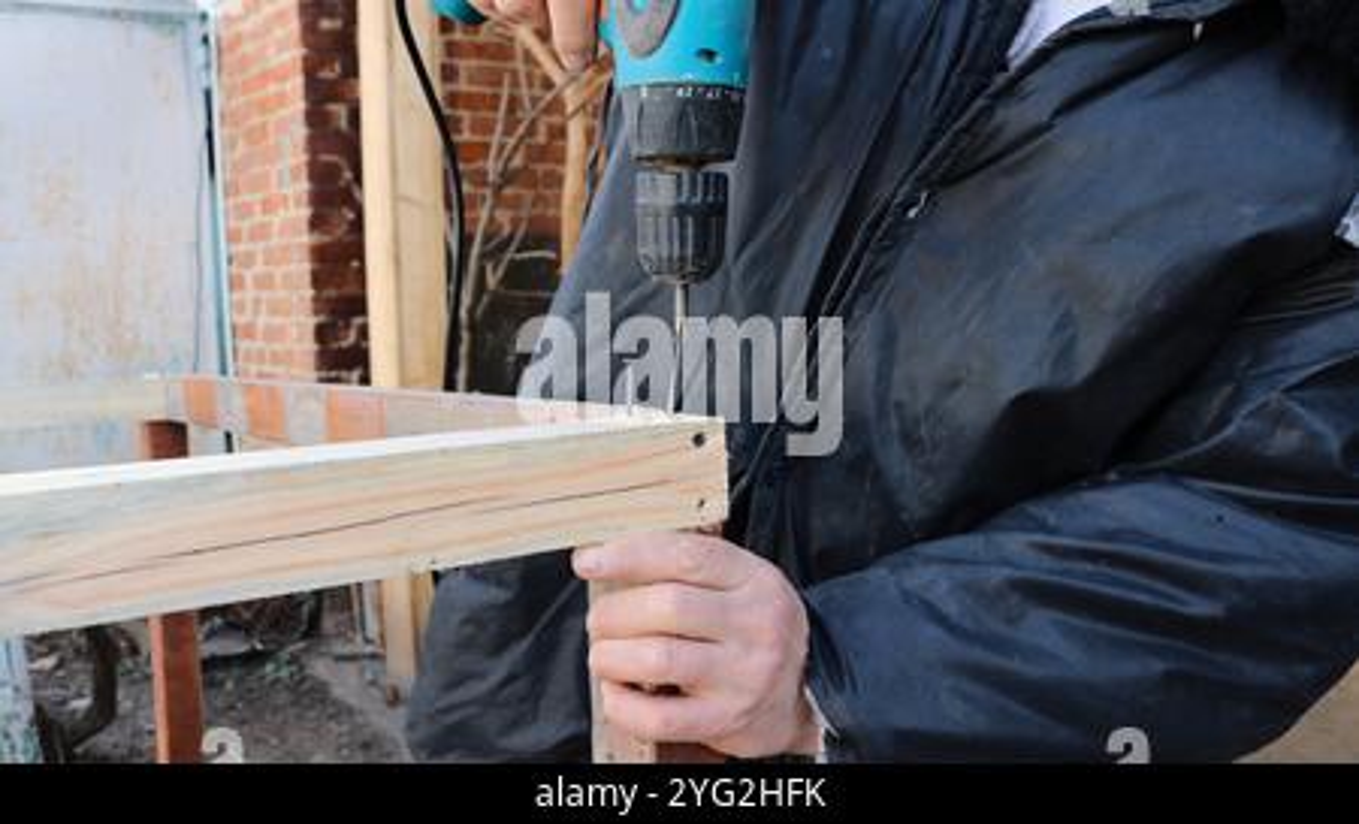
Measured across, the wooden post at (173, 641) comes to 0.03 m.
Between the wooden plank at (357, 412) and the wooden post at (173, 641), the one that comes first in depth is the wooden plank.
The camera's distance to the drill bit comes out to 0.89 m.
